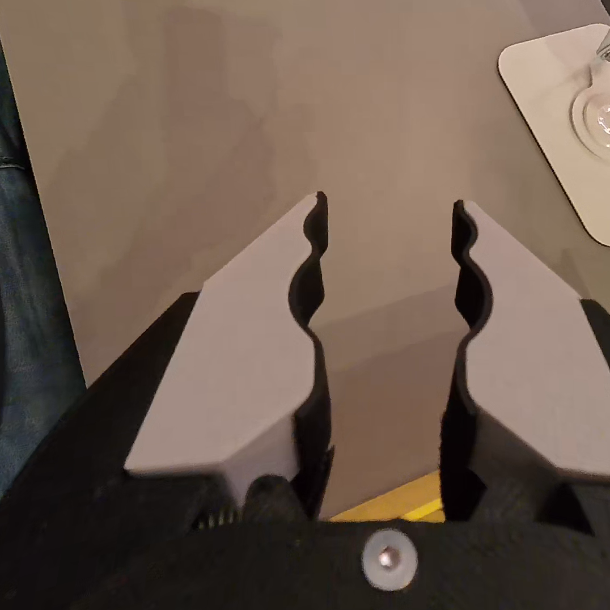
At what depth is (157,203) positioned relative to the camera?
36.4 centimetres

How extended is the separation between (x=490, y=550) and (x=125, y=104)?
40.8cm

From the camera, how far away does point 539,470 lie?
62 mm

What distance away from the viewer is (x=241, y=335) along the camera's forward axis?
3.46 inches

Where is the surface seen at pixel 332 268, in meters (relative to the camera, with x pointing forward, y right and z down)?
(0.361, 0.025, -0.031)

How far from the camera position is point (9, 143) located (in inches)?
16.14

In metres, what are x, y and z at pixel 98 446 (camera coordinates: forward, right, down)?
(0.074, -0.028, 0.019)

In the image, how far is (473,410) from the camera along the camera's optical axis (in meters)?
0.070

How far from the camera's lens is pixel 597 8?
0.420 m

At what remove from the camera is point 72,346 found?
0.390 meters

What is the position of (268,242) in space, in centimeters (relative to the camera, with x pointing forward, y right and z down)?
(11.0, -0.8, -1.6)

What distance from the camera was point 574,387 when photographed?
70 mm

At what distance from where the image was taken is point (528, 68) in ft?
1.306
